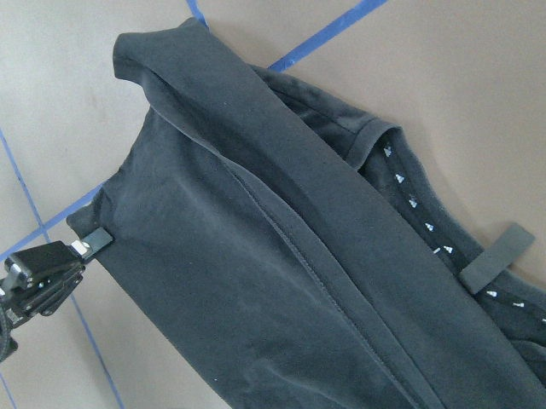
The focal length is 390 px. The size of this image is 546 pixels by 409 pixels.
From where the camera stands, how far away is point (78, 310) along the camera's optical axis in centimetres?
57.1

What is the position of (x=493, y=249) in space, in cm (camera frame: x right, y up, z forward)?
(14.4, -3.0, 25.9)

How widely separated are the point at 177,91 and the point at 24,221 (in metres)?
0.416

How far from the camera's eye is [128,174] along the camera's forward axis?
0.421m

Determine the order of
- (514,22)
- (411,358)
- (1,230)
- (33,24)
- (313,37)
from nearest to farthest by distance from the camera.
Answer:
(514,22), (411,358), (313,37), (33,24), (1,230)

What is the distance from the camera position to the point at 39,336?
0.656 m

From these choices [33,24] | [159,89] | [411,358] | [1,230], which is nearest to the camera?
[411,358]

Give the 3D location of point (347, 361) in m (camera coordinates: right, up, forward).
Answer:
(0.060, -0.129, 0.321)

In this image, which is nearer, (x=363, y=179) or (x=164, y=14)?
(x=363, y=179)

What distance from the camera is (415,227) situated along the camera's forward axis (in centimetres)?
28.3

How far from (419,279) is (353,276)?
4.4 centimetres

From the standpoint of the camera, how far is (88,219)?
0.458 meters

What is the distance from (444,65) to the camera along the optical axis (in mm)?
255

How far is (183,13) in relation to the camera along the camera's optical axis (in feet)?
1.152

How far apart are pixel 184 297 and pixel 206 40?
250 millimetres

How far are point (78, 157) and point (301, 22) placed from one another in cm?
33.1

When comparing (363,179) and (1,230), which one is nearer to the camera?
(363,179)

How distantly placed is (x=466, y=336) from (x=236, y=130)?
0.714ft

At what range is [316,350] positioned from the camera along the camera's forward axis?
0.338m

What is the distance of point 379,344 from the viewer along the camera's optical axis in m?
0.275

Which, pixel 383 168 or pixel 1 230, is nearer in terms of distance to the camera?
pixel 383 168

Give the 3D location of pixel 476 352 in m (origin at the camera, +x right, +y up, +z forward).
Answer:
(0.132, -0.098, 0.257)

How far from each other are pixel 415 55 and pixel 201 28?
0.566ft
